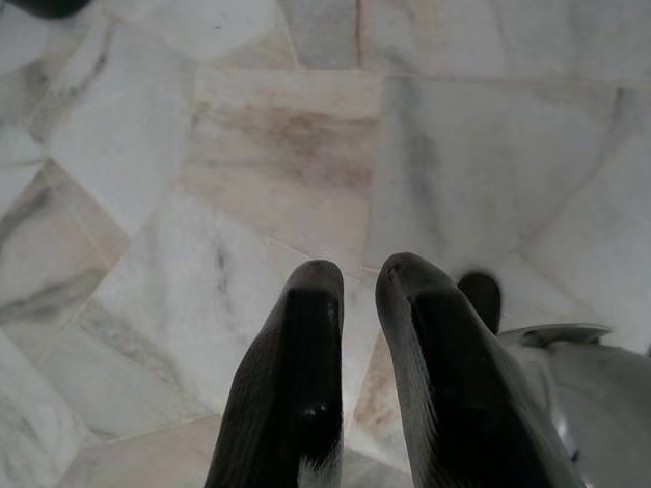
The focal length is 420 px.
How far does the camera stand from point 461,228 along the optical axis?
655 mm

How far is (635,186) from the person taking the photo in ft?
1.997

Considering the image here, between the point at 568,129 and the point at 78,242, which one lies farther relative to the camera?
the point at 78,242

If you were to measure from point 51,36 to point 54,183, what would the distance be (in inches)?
12.01

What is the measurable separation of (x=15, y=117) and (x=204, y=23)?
0.457 m

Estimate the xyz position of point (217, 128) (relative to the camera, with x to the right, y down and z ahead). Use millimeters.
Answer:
(-191, -205, 749)

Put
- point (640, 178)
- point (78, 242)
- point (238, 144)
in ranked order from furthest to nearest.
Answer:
point (78, 242) → point (238, 144) → point (640, 178)

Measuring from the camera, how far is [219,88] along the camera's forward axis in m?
0.752

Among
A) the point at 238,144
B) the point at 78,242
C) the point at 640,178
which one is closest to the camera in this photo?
the point at 640,178

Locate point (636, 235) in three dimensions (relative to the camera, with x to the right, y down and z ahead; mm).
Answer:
(456, -13, 608)

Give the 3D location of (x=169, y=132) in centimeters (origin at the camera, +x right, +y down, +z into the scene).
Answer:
(-28.7, -20.6, 77.9)

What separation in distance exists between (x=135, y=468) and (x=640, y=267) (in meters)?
0.926

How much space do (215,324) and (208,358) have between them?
63mm

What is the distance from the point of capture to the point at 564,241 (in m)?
0.626

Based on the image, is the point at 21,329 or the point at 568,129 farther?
the point at 21,329

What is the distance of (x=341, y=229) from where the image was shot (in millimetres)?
695

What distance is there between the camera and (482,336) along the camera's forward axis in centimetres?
6.7

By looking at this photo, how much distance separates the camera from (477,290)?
63.9 cm

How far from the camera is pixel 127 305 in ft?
2.595

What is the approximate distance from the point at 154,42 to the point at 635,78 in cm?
82.5

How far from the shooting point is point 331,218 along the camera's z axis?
2.291ft

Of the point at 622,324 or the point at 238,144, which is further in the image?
the point at 238,144

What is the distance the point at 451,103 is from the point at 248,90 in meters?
0.342
